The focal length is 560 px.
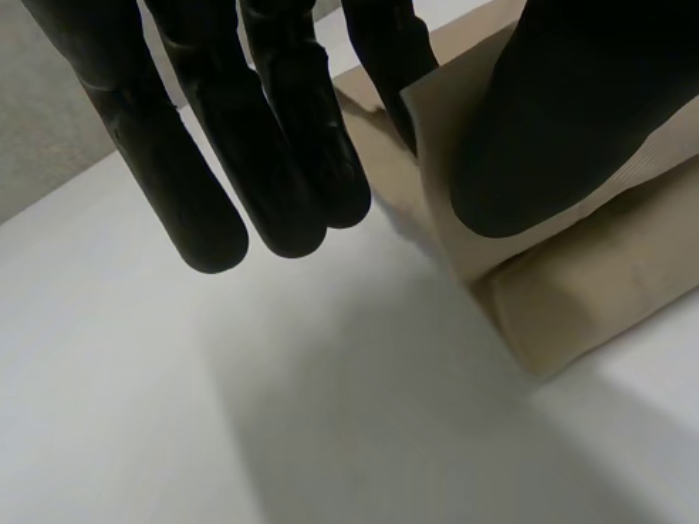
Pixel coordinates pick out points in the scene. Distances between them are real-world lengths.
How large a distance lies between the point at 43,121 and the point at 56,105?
0.84 inches

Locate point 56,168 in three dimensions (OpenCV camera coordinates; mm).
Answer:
(-319, -102, 608)

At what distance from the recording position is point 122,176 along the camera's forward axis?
1.785ft

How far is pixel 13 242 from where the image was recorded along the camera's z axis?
0.535m

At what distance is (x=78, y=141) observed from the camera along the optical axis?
608 mm

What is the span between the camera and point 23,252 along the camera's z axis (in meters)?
0.493

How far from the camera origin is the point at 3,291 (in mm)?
439

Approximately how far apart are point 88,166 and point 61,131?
4.5cm

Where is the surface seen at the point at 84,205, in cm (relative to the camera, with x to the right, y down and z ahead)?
(-24.8, -5.3, 52.5)

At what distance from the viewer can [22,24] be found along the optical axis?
548 millimetres

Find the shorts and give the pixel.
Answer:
(642, 259)

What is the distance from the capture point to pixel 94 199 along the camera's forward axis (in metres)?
0.526

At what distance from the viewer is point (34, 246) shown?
0.493m
